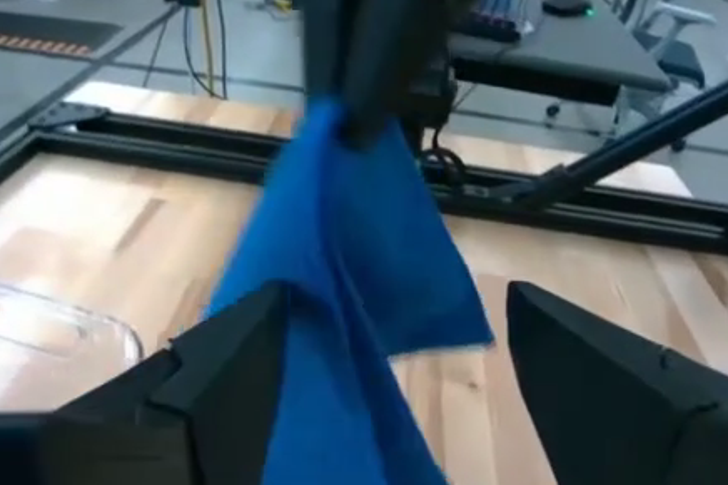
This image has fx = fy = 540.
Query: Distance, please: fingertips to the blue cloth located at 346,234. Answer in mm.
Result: 18 millimeters
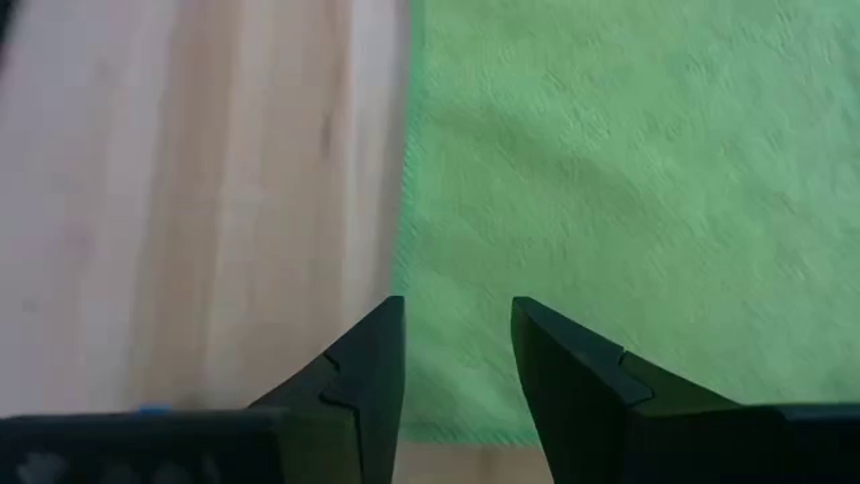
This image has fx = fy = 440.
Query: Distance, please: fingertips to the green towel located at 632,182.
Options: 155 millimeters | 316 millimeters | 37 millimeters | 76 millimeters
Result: 76 millimeters
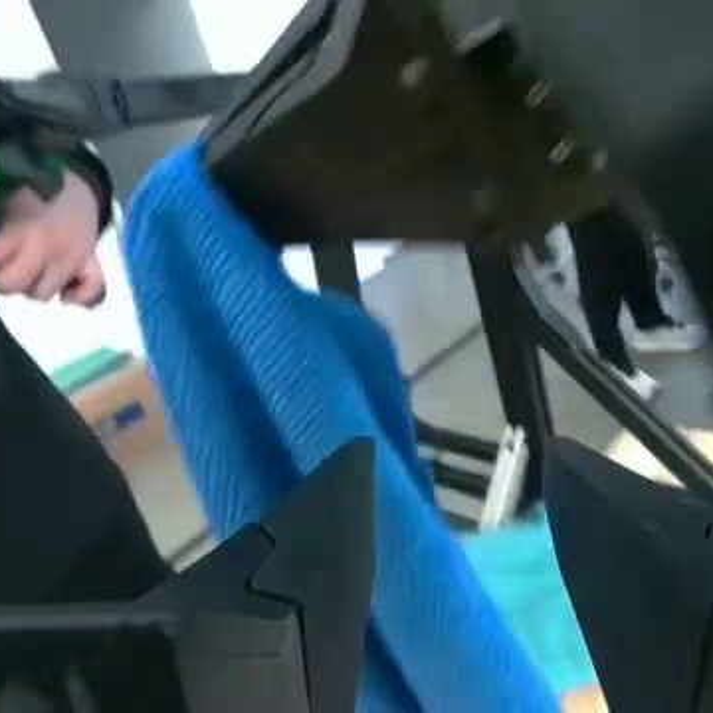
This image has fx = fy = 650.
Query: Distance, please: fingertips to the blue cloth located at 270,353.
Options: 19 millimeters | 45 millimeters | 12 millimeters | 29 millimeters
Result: 45 millimeters
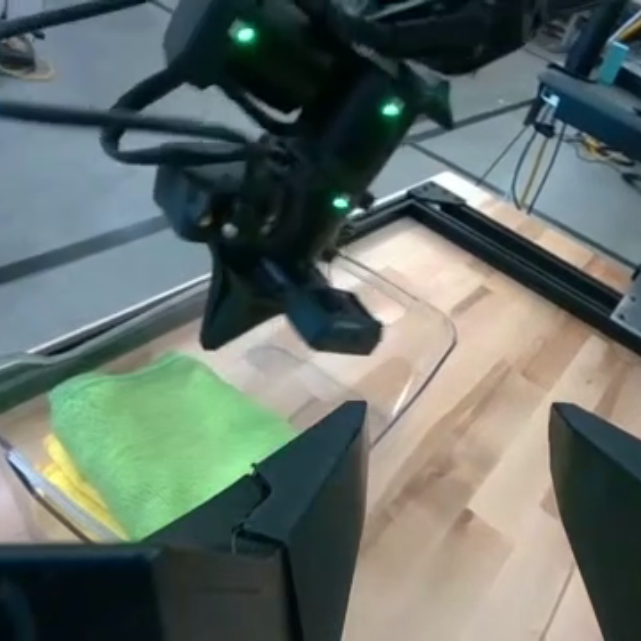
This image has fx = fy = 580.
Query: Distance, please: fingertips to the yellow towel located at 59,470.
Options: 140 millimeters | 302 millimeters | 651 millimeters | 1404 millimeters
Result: 302 millimeters
